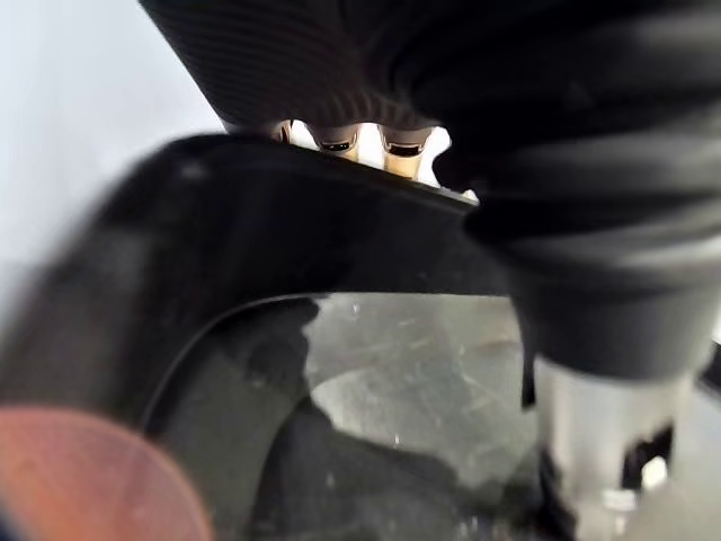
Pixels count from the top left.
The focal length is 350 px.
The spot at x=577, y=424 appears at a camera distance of 7.1 centimeters.
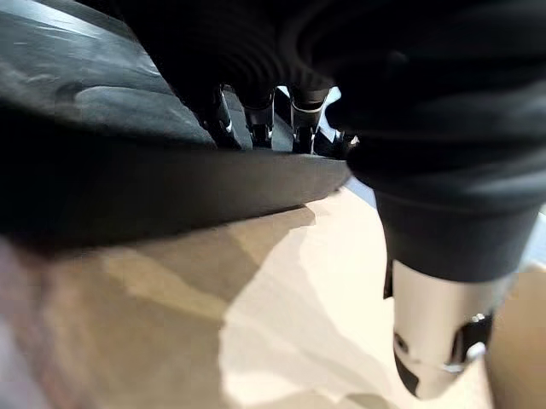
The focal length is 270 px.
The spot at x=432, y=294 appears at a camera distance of 6.6 centimeters.
